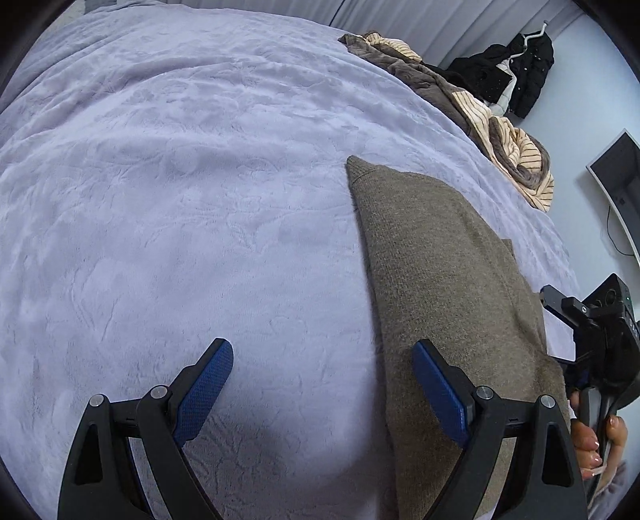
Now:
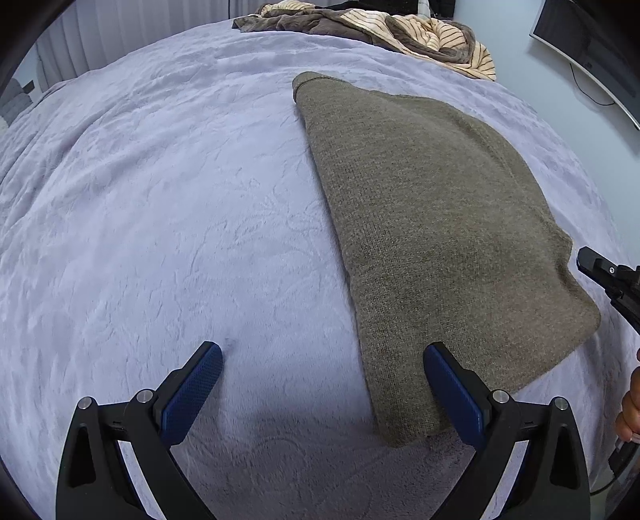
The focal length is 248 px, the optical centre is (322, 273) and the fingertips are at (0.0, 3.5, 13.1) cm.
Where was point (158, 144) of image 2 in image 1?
[269, 158]
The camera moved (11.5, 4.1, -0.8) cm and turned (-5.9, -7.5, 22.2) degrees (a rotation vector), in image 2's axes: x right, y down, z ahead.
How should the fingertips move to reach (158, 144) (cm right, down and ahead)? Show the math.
Match in image 1: (269, 158)
Lens distortion: too large to triangulate
Depth ≈ 18.7 cm
Right of the camera ≈ -16.8 cm
Down from the camera ≈ -13.3 cm
From the fingertips = (right, down, depth) − fingertips = (-16.8, -13.3, 18.7) − (0.0, 3.5, 13.1) = (-16.8, -16.8, 5.6) cm
Would closing now pinch that exact spot? no
